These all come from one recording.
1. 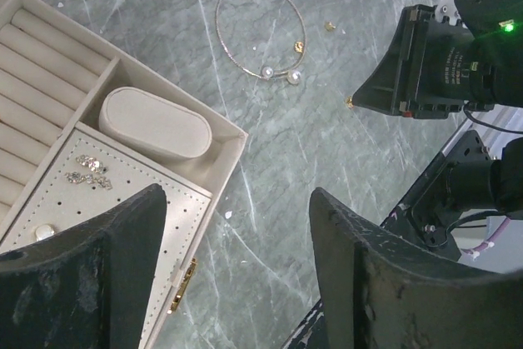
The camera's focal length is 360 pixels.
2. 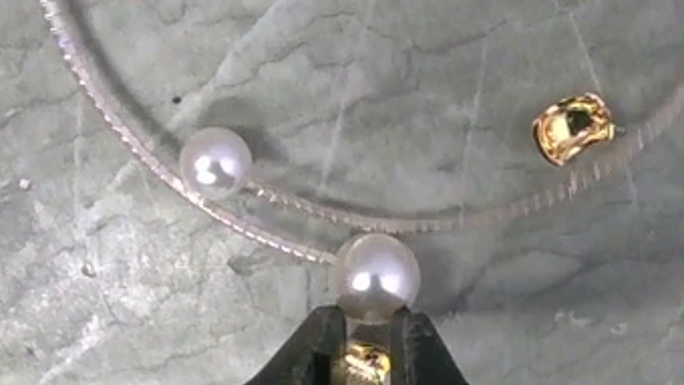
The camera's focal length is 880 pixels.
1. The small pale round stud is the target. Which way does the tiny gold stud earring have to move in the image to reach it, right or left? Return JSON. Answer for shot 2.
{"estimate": "left"}
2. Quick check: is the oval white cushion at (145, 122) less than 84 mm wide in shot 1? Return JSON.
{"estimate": true}
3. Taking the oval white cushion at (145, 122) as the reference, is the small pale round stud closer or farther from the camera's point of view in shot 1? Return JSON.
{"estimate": "farther"}
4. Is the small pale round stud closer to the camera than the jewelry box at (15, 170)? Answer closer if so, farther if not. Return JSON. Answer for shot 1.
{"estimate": "farther"}
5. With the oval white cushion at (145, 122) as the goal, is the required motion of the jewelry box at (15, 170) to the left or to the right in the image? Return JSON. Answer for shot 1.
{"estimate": "right"}
